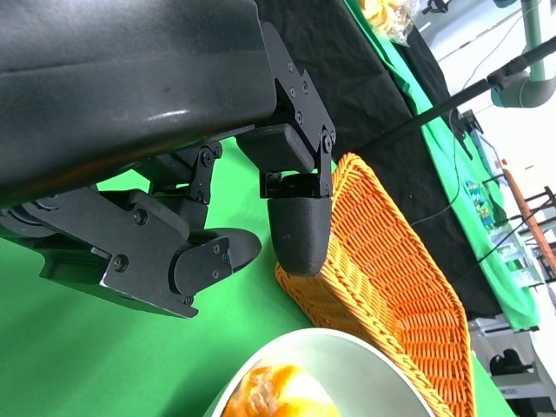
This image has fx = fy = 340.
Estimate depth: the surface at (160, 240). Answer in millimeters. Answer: It's about 89 millimeters away.
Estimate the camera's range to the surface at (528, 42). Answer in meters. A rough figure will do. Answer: It's about 1.03 meters away.
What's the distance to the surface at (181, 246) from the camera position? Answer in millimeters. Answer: Close to 96 millimeters.
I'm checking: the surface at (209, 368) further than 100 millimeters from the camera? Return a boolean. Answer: true
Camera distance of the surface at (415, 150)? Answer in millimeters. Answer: Depth: 756 millimeters.
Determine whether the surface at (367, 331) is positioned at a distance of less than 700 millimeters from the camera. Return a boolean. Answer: true
